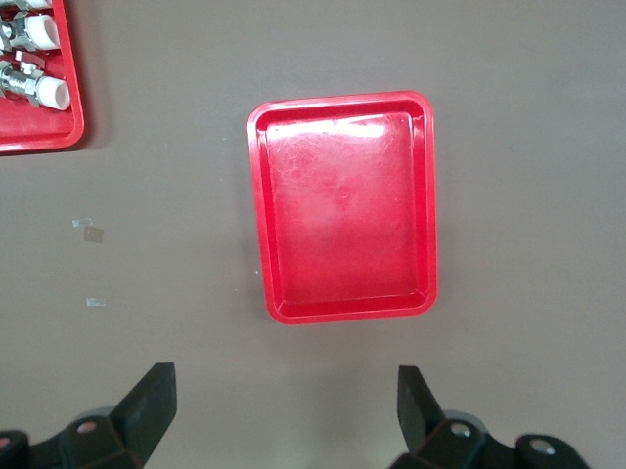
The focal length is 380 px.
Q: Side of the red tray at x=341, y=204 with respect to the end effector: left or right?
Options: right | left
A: right
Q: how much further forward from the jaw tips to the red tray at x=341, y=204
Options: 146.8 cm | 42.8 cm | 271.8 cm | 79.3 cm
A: 42.8 cm
